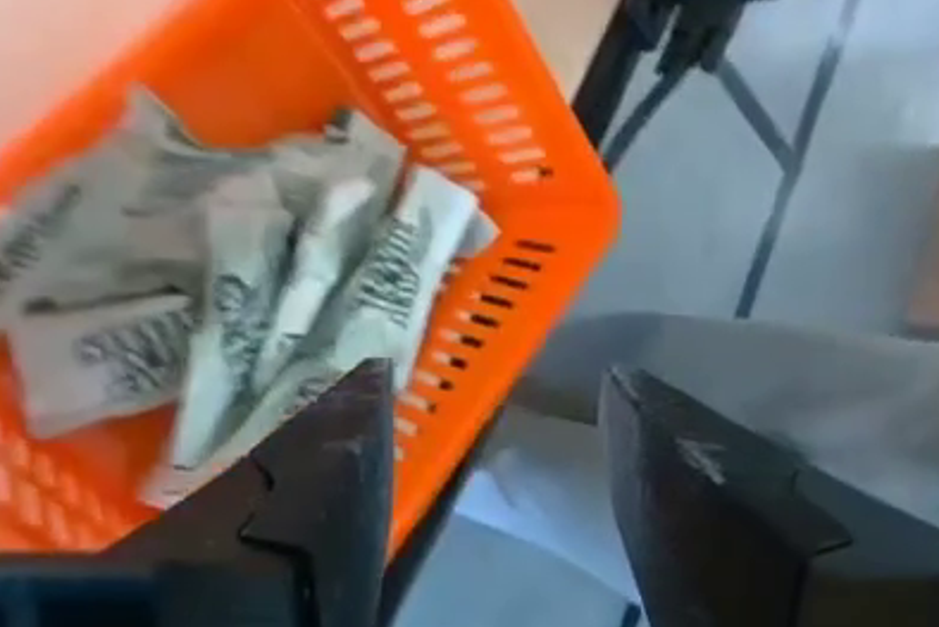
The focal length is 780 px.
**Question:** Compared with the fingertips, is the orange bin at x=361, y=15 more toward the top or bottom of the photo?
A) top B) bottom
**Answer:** A)

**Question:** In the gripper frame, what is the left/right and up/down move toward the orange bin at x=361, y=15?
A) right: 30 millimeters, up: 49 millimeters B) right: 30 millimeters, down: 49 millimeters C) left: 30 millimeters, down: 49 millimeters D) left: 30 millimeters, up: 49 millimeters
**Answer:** D)

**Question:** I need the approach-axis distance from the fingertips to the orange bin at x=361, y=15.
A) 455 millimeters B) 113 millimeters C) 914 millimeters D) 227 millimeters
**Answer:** B)

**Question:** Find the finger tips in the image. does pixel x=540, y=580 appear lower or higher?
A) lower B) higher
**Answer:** A)

